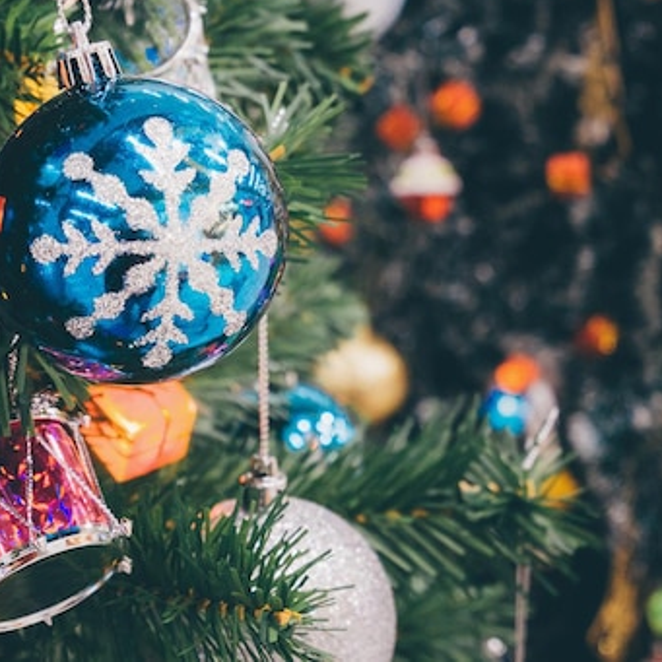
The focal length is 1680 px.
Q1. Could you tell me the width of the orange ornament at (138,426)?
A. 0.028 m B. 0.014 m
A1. A. 0.028 m

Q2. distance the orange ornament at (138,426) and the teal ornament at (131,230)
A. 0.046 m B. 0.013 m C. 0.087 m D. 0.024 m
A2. C. 0.087 m

